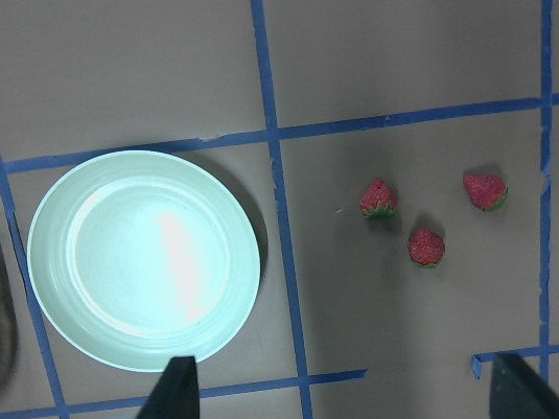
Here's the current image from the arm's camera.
**Question:** I'm curious how wide the pale green plate @ (145, 260) is. Answer in meters.
**Answer:** 0.198 m

**Question:** How far away from the viewer does the pale green plate @ (145, 260) sit in meters?
**Answer:** 0.438 m

